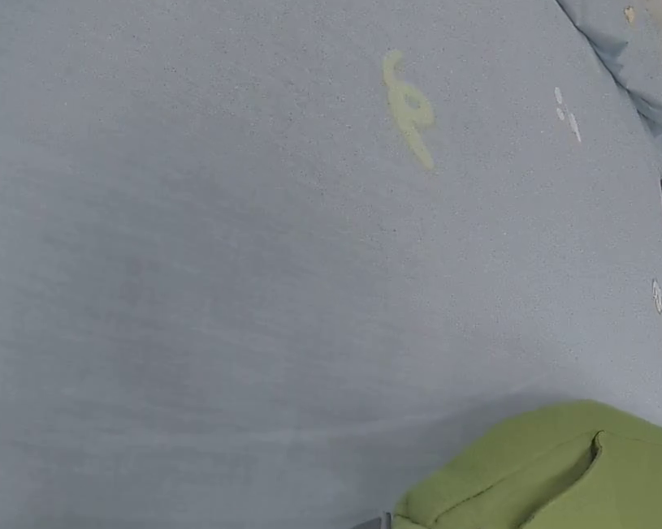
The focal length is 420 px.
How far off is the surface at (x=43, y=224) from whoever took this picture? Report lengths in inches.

2.9 in

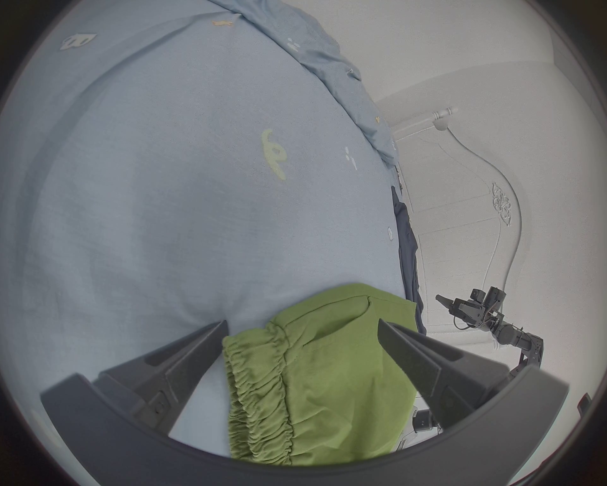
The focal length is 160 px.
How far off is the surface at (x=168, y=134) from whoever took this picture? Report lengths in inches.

2.5 in

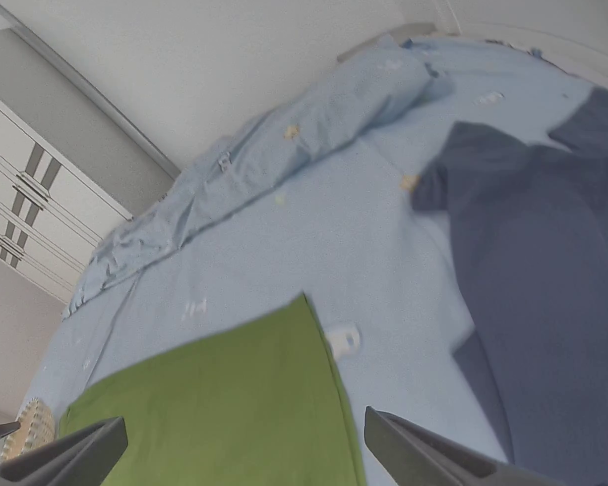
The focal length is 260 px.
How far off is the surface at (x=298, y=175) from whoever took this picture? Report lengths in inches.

18.5 in

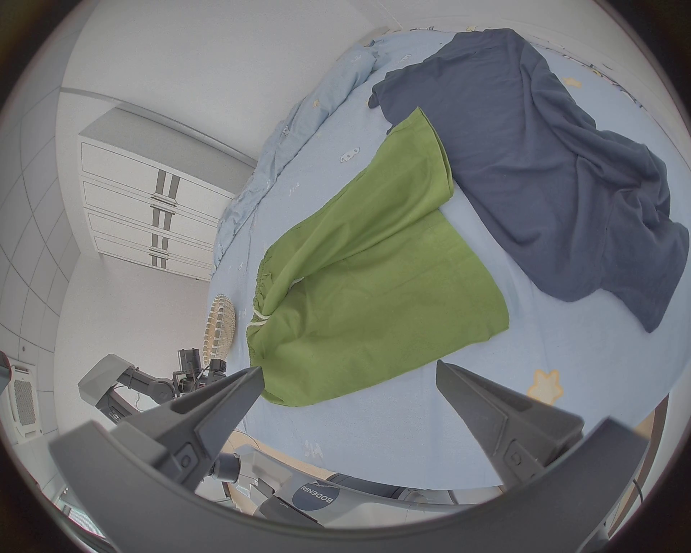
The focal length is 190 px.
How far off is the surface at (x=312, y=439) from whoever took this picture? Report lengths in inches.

9.8 in

